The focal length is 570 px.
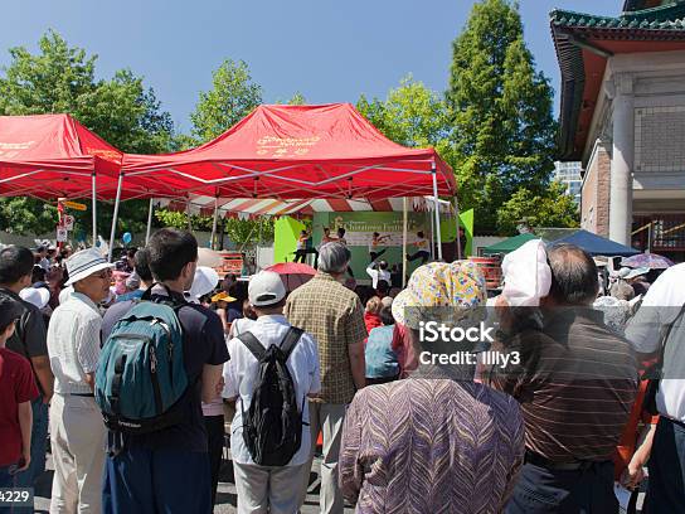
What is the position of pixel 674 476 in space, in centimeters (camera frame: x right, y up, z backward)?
(130, -86, -224)

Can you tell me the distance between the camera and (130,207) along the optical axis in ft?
93.4

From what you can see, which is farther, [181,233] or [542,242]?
[181,233]

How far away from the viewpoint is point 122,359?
7.50 feet

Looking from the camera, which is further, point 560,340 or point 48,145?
point 48,145

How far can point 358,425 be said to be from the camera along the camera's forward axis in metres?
1.76

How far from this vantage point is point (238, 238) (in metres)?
28.4

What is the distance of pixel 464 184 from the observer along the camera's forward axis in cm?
2827

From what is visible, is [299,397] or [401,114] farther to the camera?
[401,114]

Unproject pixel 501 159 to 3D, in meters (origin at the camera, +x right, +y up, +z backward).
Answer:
(8.24, 5.05, -29.63)

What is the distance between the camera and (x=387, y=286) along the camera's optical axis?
12233 mm

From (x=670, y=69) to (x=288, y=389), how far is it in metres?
10.7

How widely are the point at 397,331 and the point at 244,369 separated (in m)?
1.58

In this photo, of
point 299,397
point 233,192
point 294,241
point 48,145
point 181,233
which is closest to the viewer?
point 181,233

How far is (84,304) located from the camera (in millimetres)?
3479

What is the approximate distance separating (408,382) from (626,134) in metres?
10.8

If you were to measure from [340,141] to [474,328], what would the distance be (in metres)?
7.69

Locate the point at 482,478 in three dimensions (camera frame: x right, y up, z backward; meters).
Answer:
(0.42, -0.66, -1.70)

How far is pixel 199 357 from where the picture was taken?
2412mm

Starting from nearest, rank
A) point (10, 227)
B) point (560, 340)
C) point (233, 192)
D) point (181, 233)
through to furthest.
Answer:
point (560, 340) < point (181, 233) < point (233, 192) < point (10, 227)

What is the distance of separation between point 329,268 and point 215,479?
164 centimetres

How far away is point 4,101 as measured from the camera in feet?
85.0

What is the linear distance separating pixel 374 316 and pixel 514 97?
86.7 ft
